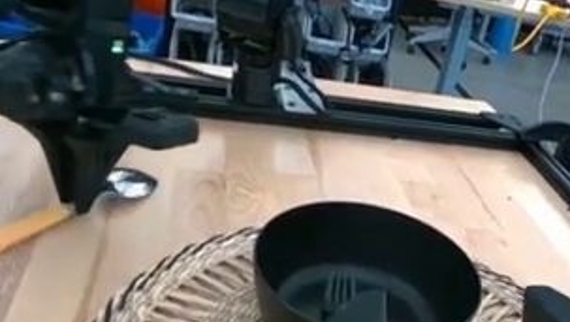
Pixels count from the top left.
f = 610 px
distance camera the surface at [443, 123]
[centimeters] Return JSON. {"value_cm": 81.6}
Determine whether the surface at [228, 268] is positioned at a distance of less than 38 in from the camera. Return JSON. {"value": true}
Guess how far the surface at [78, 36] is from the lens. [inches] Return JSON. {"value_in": 18.0}
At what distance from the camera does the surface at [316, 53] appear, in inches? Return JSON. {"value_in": 94.8}
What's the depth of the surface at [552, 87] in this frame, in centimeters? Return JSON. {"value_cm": 415.4}
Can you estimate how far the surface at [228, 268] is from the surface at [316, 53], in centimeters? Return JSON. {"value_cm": 199.3}
